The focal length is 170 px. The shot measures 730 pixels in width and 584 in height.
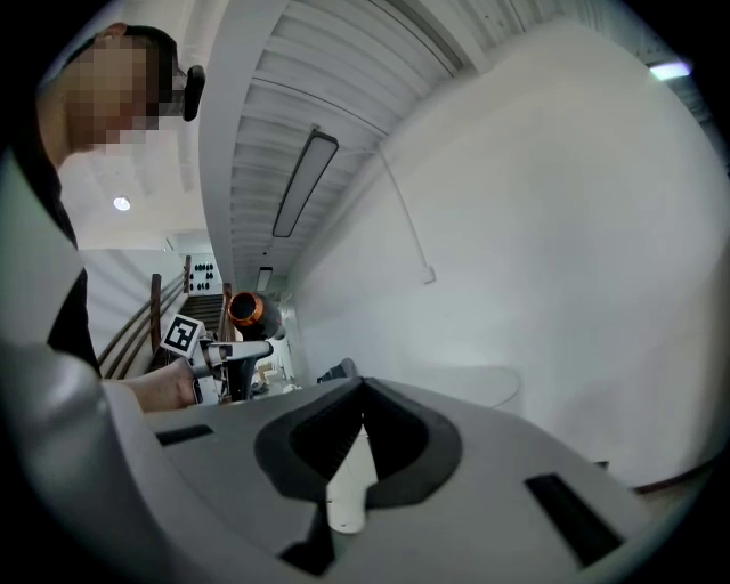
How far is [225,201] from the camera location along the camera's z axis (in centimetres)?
128.7

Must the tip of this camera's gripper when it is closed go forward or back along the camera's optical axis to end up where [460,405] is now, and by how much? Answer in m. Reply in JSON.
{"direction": "back", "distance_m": 0.038}

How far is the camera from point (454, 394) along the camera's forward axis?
2.938ft

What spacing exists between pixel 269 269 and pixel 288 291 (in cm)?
130.9

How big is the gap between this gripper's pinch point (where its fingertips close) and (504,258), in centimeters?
90.4

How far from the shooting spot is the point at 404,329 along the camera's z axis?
1.203m

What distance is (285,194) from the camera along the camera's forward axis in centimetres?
117.6

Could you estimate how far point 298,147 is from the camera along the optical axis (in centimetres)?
113.9

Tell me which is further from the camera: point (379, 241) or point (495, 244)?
point (379, 241)

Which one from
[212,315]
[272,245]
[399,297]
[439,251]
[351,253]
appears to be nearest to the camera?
[439,251]

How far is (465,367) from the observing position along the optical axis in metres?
0.852

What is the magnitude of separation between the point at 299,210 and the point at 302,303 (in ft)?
6.104

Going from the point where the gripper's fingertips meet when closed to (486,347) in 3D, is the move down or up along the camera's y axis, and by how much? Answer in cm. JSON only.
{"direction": "down", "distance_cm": 23.5}

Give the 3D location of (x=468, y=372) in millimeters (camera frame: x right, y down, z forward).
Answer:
(567, 455, 838)

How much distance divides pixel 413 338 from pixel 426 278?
16.69 inches

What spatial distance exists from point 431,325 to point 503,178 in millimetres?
913

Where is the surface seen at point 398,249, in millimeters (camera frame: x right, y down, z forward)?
(224, -305, 1204)

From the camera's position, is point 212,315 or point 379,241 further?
point 212,315

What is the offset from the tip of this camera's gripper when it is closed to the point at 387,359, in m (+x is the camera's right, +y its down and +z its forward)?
(0.170, 0.507, 1.247)

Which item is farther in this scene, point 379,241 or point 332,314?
point 332,314

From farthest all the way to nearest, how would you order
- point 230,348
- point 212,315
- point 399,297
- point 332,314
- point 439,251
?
point 212,315
point 332,314
point 399,297
point 439,251
point 230,348

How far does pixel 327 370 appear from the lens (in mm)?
2285

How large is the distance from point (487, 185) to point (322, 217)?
194.6 centimetres

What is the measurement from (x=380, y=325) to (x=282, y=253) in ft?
7.585

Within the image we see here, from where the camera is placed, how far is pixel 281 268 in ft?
10.985

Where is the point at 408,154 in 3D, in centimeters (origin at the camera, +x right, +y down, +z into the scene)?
(30.3, -100.2, 104.4)

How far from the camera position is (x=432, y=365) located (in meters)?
1.026
